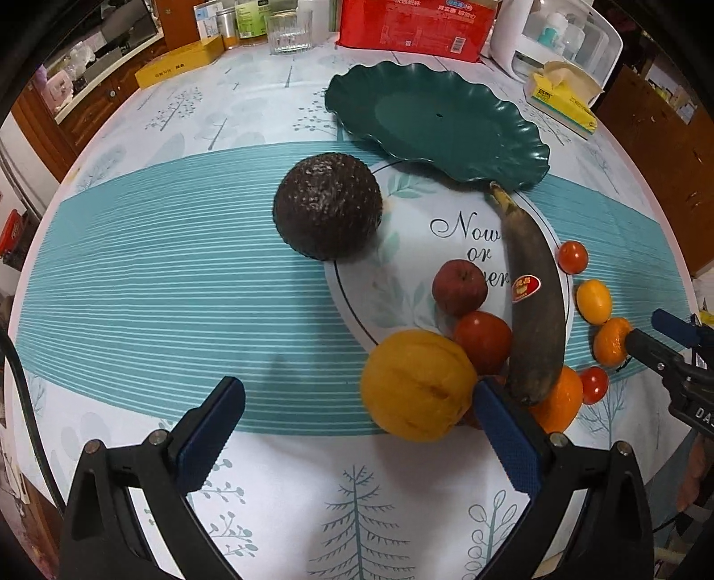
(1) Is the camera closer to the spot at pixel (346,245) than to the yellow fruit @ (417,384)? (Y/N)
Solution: N
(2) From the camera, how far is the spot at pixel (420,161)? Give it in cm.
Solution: Estimated at 17 cm.
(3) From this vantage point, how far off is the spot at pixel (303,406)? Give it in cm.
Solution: 14 cm.
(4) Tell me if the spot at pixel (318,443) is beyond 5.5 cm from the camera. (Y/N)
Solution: Y
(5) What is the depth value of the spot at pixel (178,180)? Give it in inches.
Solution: I'd estimate 8 in.
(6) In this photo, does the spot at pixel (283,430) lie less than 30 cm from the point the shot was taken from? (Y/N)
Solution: Y
